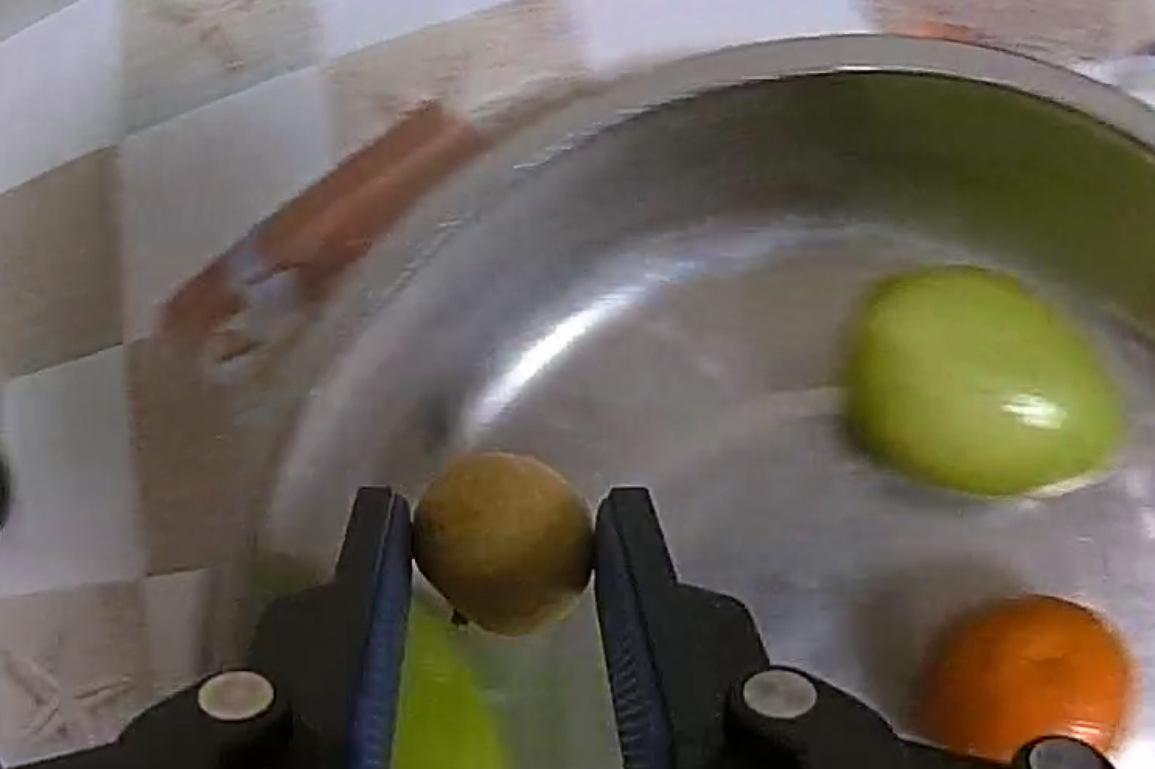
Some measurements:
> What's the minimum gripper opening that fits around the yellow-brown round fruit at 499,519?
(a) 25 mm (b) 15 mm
a
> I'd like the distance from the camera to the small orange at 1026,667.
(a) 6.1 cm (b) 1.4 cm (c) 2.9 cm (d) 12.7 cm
d
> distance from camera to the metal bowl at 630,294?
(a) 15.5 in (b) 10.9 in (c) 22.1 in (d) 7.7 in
d
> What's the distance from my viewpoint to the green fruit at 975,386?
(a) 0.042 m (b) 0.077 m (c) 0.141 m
c
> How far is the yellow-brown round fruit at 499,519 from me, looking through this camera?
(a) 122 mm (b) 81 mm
a
